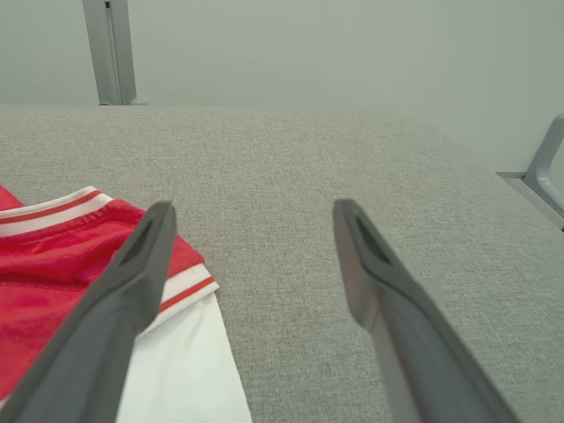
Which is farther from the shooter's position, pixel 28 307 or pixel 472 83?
pixel 472 83

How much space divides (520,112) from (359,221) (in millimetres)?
967

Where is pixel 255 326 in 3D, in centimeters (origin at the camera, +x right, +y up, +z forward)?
(-1.5, -6.2, 21.8)

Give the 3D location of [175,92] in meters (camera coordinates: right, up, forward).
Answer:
(-0.211, 0.236, 0.746)

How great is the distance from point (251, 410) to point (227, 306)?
2.20 inches

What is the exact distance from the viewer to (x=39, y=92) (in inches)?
27.06

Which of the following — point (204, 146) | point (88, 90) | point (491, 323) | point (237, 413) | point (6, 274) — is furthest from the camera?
point (88, 90)

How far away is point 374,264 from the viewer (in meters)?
0.08

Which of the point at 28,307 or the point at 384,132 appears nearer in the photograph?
the point at 28,307

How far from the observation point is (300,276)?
0.25 m

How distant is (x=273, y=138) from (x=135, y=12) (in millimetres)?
450

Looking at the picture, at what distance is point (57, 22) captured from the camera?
62.1cm

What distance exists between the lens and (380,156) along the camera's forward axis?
1.292 ft

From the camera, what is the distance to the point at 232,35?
0.70 meters

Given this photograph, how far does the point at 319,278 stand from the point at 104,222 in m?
0.14

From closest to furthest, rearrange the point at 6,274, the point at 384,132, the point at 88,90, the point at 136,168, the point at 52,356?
the point at 52,356
the point at 6,274
the point at 136,168
the point at 384,132
the point at 88,90

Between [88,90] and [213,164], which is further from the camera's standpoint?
[88,90]

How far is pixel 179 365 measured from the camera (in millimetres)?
193

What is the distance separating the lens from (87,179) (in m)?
0.29

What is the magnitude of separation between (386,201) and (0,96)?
735mm

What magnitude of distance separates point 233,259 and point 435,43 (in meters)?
0.71

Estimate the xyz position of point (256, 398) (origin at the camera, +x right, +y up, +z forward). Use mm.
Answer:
(-12, -87, 191)

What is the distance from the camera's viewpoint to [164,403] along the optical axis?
0.18 metres
